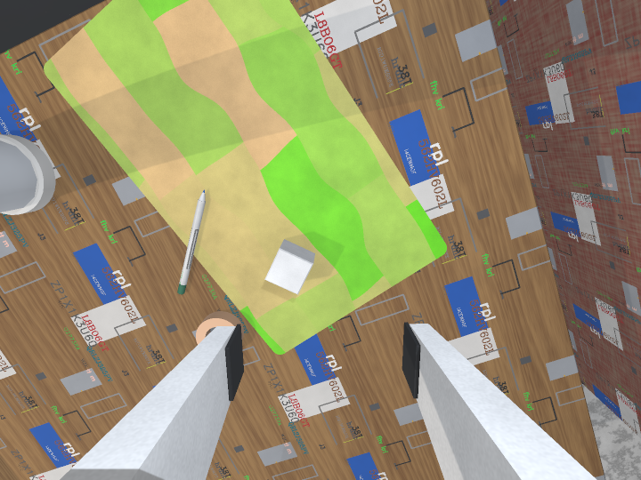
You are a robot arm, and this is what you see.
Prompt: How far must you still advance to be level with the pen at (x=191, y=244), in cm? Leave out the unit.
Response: 30.3

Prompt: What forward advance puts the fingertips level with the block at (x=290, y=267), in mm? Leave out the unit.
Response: 267

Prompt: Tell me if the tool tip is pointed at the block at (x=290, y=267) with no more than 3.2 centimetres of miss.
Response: no

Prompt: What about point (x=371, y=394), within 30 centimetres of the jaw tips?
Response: no

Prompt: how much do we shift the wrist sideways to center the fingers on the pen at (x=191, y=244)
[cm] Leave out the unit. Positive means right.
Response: -15.4

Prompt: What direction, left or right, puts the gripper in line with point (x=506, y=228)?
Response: right

